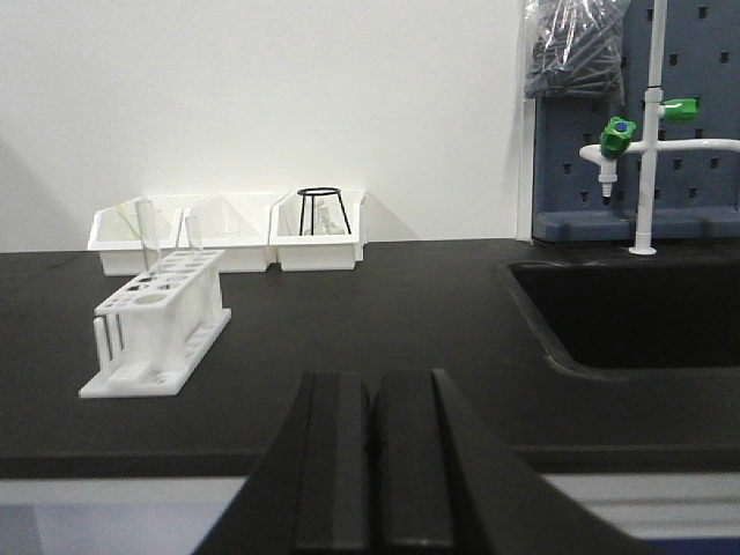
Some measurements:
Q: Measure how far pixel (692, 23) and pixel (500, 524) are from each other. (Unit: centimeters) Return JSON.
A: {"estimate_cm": 123.2}
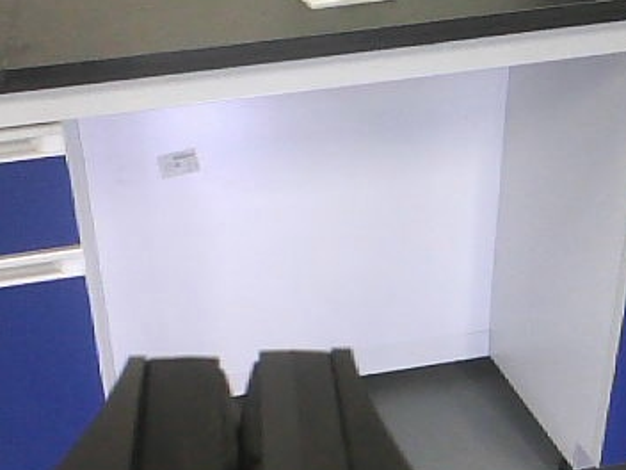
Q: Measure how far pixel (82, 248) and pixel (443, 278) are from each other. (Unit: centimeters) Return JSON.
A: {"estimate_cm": 75.6}
